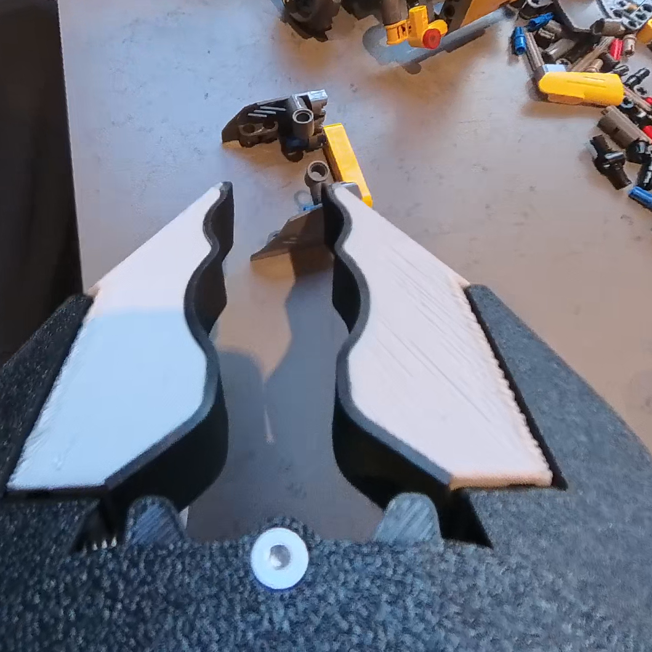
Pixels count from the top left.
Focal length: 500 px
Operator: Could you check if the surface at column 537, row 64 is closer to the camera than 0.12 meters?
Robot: No.
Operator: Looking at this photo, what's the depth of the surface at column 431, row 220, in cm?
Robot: 19 centimeters from the camera.
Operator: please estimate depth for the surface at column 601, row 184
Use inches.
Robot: About 8 inches from the camera.
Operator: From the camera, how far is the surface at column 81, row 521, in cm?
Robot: Roughly 6 centimeters from the viewpoint.
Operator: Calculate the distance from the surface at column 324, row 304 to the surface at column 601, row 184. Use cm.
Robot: They're about 13 centimeters apart.
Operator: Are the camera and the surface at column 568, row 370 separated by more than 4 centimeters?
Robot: Yes.
